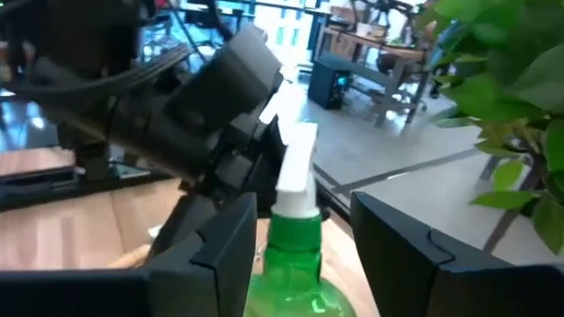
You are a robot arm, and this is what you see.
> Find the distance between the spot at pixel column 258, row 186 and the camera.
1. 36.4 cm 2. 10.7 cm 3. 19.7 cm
3.
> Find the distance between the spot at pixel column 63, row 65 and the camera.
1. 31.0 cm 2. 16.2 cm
2.
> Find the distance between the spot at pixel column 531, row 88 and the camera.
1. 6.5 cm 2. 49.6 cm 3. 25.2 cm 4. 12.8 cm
4.
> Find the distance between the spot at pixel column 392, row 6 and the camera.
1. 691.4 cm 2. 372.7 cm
2.
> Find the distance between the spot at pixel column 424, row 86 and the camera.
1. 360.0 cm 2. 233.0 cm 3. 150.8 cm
1.
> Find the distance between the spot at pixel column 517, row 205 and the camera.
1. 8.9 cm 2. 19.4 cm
2.
